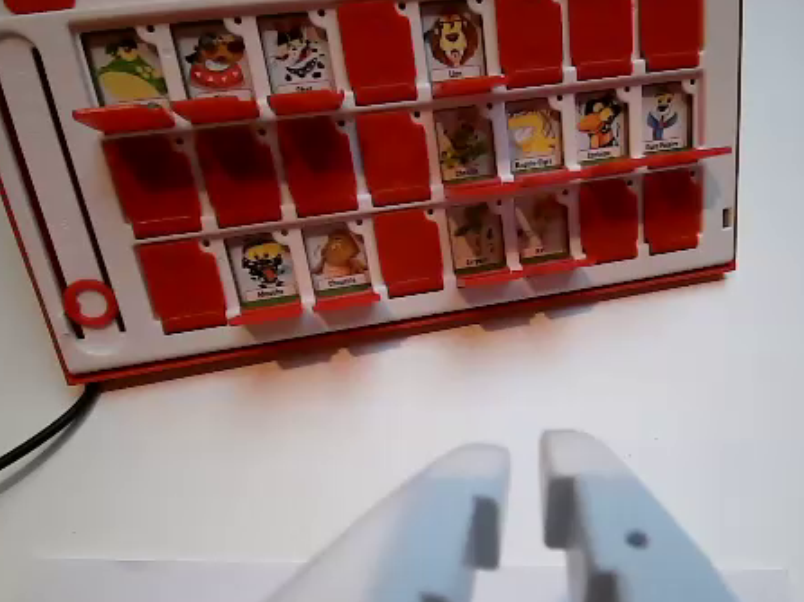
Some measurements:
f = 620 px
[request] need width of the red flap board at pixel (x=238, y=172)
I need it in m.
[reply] roughly 0.027 m
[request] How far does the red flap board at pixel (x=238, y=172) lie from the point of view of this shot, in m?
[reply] Somewhere near 0.248 m.
